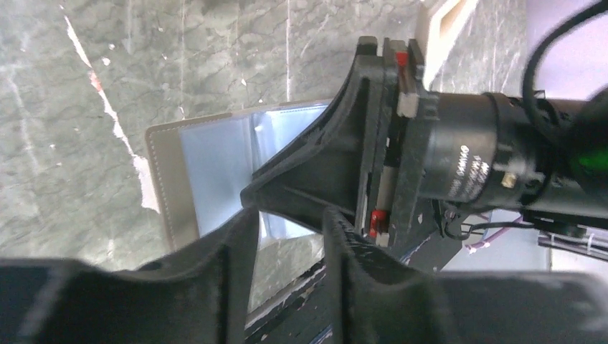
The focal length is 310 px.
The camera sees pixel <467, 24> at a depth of 15.0 inches.
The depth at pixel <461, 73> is 15.2 inches.
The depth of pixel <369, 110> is 5.1 inches.
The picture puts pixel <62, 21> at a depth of 6.0 inches.
